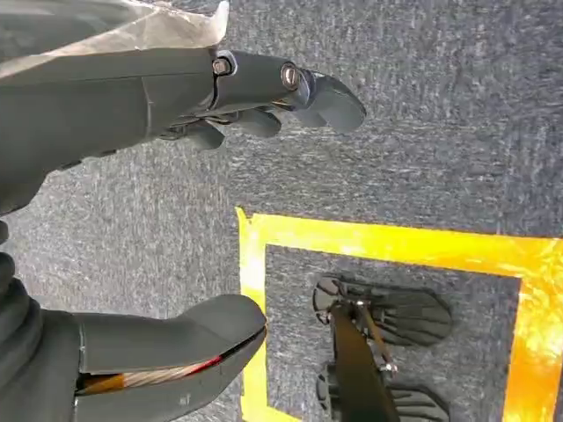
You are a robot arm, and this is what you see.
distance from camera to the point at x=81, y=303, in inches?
Looks like 46.0 in.
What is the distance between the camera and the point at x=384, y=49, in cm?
Maybe 60.1 cm.
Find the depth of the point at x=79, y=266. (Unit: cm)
113.7 cm from the camera.
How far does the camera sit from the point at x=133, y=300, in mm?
Around 1030 mm.
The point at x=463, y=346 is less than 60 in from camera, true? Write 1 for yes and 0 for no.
1
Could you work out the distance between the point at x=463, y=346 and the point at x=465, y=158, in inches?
Straight line: 11.8 in.
